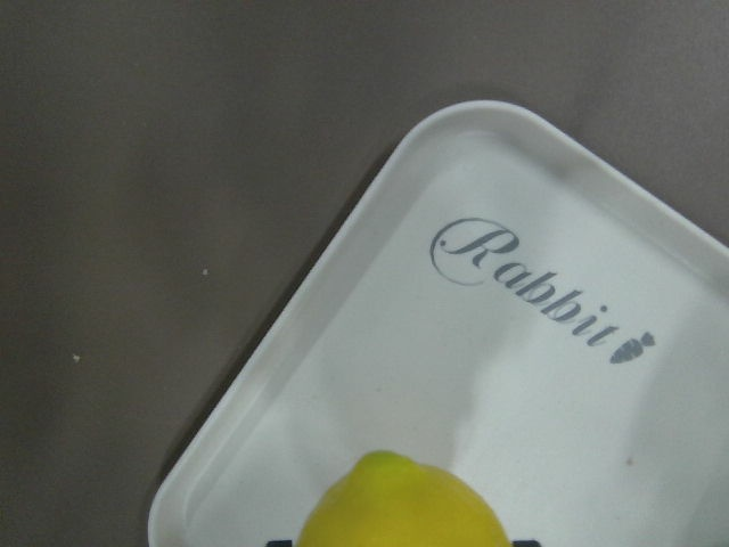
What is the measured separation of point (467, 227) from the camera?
0.195m

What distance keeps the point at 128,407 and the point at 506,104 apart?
0.183 metres

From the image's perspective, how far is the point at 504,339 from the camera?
0.197m

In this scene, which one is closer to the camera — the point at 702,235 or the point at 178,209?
the point at 702,235

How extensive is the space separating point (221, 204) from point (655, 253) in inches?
6.34

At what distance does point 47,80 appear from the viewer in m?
0.203

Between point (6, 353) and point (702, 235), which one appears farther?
point (6, 353)

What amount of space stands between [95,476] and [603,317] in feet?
0.684

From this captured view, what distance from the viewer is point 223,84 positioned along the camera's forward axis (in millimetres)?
199

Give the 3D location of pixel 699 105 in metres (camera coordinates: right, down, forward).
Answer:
(0.120, -0.061, 0.188)

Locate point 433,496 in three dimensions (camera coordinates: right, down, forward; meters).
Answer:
(0.019, 0.061, 0.147)

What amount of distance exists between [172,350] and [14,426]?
75mm

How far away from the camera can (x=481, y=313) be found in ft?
0.646

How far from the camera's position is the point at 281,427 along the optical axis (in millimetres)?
205

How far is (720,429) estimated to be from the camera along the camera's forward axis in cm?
19.5

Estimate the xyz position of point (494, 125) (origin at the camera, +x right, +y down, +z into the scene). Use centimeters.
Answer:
(4.6, -5.3, 18.6)

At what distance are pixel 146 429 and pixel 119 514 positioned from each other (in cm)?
3.8

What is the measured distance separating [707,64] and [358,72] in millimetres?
124

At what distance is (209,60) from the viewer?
0.650ft

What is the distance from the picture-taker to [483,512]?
0.505 ft
